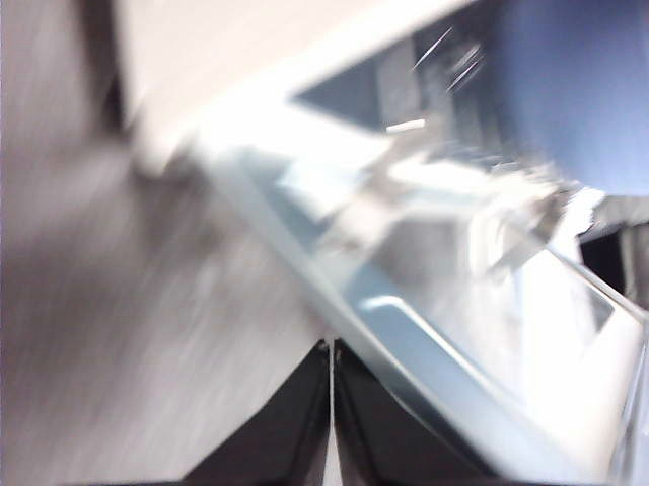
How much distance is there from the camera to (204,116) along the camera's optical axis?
0.14 metres

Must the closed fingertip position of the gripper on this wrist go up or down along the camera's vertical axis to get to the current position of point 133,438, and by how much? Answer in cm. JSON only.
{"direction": "down", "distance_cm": 3.8}

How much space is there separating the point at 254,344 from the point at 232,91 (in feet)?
0.37

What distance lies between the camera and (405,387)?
0.13m

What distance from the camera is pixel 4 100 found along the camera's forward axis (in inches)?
5.51

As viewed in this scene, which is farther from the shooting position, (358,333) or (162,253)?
(162,253)

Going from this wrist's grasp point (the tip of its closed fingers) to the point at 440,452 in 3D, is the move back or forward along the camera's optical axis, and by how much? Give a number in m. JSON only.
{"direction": "back", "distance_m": 0.062}

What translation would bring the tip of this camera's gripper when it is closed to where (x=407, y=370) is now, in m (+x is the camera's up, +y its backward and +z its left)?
(-0.010, -0.001, -0.022)

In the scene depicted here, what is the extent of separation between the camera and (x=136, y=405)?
156mm

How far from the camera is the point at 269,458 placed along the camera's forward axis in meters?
0.07

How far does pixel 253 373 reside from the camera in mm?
199

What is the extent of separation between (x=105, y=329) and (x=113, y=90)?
0.09 m

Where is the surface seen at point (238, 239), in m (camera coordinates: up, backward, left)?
(0.002, -0.207, 0.042)

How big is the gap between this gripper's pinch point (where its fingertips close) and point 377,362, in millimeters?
16

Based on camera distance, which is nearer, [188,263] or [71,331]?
[71,331]

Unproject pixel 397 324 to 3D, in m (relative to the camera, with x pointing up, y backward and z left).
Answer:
(-0.030, -0.168, -0.024)

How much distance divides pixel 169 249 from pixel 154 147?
51 millimetres

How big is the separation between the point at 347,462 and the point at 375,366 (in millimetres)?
47

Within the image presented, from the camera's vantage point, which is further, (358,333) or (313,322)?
(313,322)

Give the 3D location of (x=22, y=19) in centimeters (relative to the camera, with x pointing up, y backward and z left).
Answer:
(7.2, -14.7, 9.9)

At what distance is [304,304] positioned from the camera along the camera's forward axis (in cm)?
23.5

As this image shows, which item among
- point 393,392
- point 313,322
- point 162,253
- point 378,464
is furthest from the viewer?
point 313,322

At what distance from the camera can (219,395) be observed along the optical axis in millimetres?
184

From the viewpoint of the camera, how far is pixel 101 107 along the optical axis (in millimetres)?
164

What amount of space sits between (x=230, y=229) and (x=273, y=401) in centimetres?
12.7

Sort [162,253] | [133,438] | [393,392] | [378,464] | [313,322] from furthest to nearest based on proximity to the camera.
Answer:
[313,322], [162,253], [133,438], [393,392], [378,464]

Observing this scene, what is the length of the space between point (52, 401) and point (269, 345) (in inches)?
3.58
